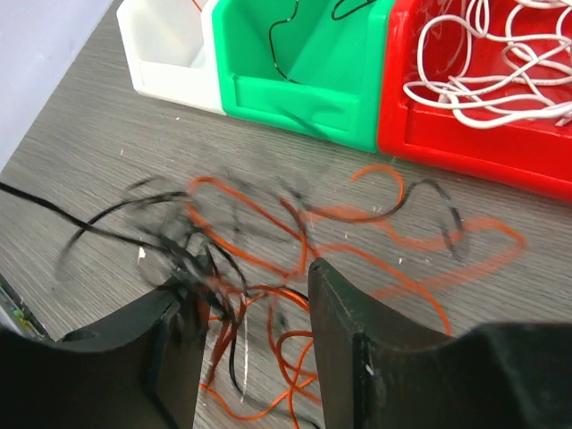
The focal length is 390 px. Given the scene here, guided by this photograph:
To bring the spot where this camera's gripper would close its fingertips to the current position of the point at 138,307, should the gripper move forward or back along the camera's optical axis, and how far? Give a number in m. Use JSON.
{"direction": "back", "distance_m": 0.057}

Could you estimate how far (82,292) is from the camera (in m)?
0.313

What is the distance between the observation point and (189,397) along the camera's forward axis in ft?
0.334

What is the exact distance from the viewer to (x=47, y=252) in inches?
14.15

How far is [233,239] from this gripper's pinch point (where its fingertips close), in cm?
11.8

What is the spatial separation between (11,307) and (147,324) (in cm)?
36.3

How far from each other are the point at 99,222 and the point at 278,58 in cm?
21.0

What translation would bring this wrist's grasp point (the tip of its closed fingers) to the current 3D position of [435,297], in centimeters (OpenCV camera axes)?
(8.4, 2.1, 4.5)

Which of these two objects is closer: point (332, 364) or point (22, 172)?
point (332, 364)

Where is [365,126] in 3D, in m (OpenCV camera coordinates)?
(0.041, -0.046, 0.205)

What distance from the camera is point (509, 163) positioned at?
16.7 centimetres

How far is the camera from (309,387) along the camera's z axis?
202 millimetres

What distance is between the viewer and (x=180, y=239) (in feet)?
0.939

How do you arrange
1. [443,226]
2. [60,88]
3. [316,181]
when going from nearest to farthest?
1. [443,226]
2. [316,181]
3. [60,88]

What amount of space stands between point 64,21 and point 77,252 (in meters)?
0.417

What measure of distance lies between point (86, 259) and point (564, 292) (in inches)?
13.15

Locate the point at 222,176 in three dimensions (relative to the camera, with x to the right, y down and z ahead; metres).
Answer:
(-0.049, -0.029, 0.292)

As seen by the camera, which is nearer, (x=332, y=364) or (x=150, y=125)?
(x=332, y=364)

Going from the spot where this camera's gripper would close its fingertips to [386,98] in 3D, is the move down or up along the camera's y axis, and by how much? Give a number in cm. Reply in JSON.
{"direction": "up", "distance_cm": 7.6}

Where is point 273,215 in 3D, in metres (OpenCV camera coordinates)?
(-0.008, 0.001, 0.256)

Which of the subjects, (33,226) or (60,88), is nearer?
(33,226)

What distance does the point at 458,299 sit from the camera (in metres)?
0.189

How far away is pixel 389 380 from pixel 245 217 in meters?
0.219

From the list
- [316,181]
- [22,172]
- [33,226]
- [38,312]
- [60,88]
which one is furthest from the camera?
[60,88]

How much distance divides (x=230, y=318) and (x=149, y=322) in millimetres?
165

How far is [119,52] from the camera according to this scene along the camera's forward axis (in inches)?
17.77

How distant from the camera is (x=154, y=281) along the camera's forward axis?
0.282m
